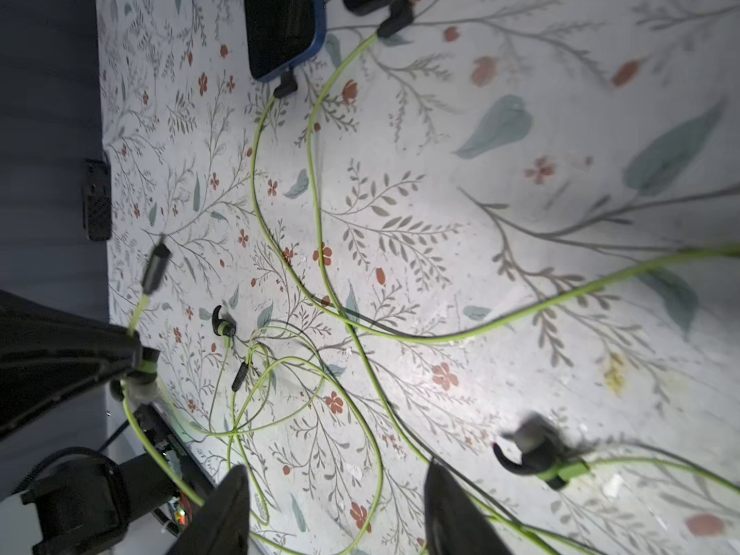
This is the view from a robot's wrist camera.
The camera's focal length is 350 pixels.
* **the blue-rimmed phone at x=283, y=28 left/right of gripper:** left
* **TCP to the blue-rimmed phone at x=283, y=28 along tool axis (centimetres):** 20.3
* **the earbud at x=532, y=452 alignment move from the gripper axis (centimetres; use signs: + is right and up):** (8.0, -3.6)
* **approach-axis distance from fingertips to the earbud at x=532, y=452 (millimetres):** 41
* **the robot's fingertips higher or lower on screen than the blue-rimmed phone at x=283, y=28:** lower
